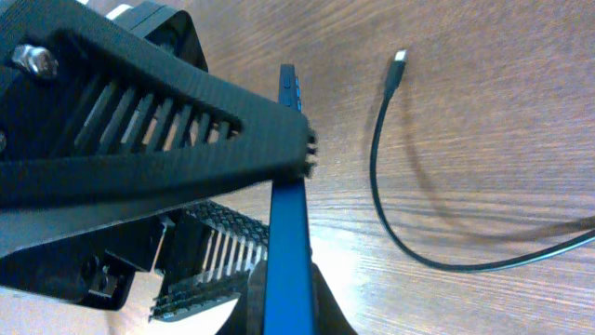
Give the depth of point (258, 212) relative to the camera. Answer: Around 0.323 metres.
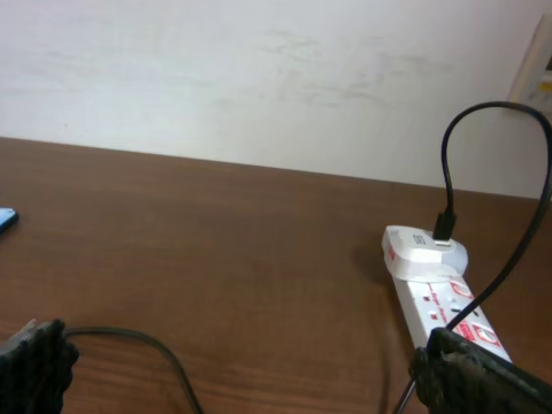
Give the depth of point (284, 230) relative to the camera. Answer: Around 0.466 metres.
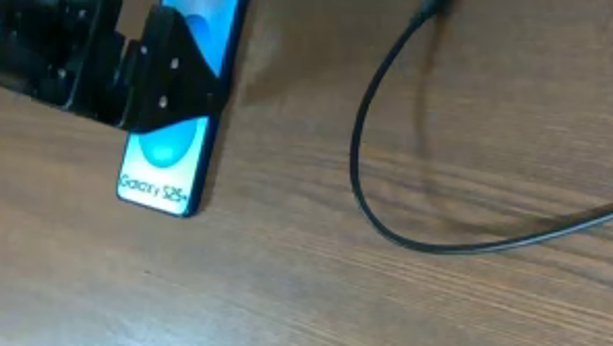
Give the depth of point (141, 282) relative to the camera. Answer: Around 0.450 metres.
